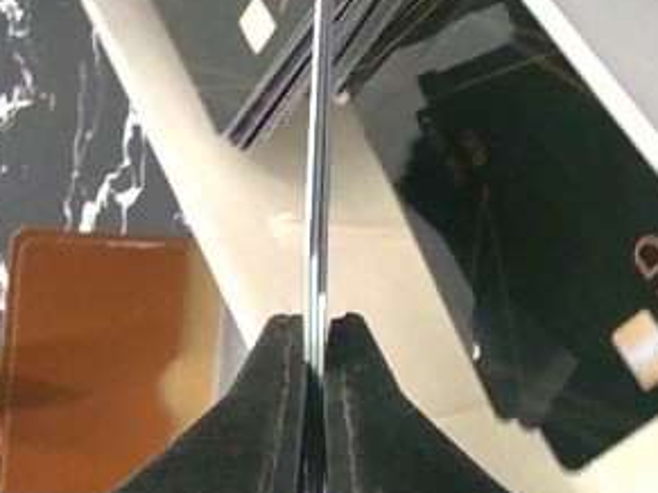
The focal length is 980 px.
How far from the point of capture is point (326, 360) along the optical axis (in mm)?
122

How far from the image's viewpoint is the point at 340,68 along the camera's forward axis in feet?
0.70

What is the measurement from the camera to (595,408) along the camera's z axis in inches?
6.75

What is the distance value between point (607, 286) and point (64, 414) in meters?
0.21

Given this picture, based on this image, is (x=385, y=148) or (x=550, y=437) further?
(x=385, y=148)

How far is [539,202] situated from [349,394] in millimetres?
83

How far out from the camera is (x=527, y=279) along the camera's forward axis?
0.595 ft

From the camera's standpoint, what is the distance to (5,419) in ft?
1.04

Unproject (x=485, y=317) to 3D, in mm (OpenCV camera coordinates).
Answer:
(30, 14, 189)

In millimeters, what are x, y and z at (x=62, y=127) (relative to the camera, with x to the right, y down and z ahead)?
(-119, -53, 436)

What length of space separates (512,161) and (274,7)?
0.221 ft

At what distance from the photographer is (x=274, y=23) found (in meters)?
0.21

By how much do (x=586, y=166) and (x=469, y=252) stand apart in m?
0.03

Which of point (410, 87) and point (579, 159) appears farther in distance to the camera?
point (410, 87)

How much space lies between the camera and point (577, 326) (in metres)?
0.17

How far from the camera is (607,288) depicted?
0.556 feet

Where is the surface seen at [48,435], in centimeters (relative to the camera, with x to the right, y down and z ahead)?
(-9.3, 6.2, 32.7)

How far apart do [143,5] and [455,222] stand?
117 mm

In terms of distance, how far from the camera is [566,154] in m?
0.17
